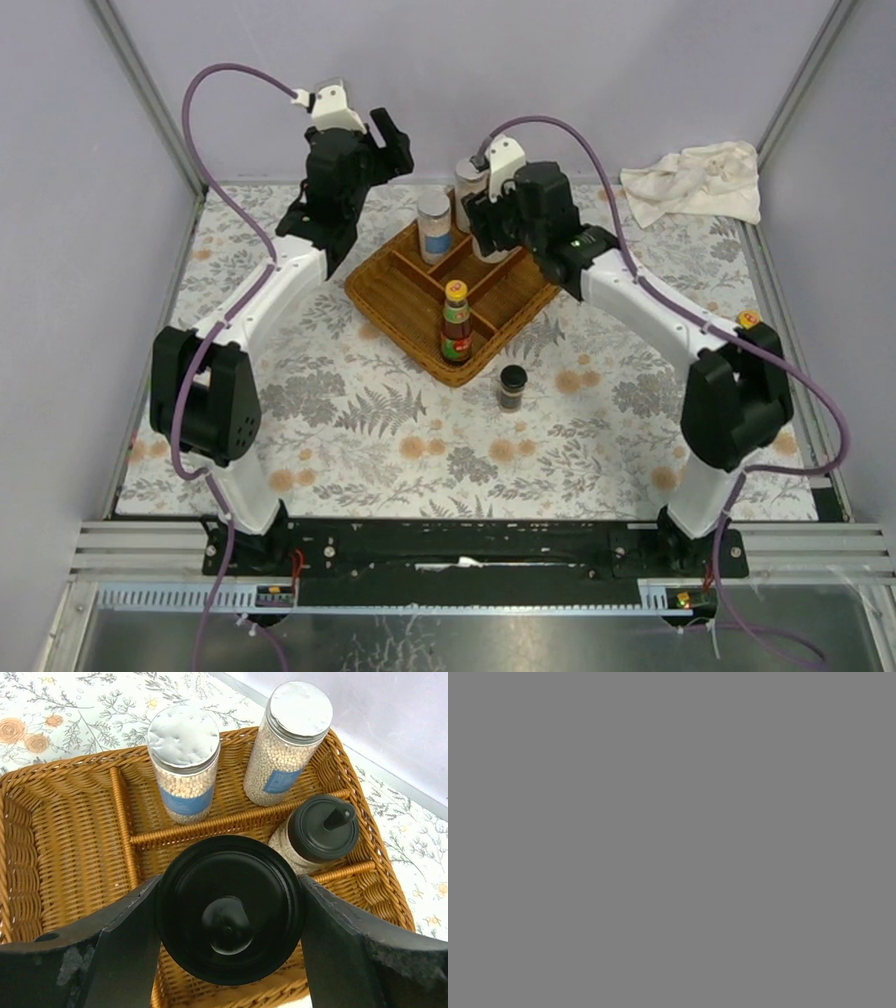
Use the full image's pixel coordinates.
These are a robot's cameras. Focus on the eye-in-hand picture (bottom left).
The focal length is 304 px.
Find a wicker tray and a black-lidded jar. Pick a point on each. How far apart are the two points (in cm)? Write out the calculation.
Wicker tray: at (59, 848), depth ≈ 34.7 cm
Black-lidded jar: at (229, 917), depth ≈ 11.8 cm
Difference in the image plane ≈ 20.0 cm
Depth difference = 34.7 − 11.8 = 22.9 cm
Distance = √(difference in the image plane² + depth difference²) = √(20.0² + 22.9²) = 30.4 cm
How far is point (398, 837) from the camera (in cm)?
41.5
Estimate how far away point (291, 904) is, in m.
0.124
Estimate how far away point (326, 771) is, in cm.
39.1
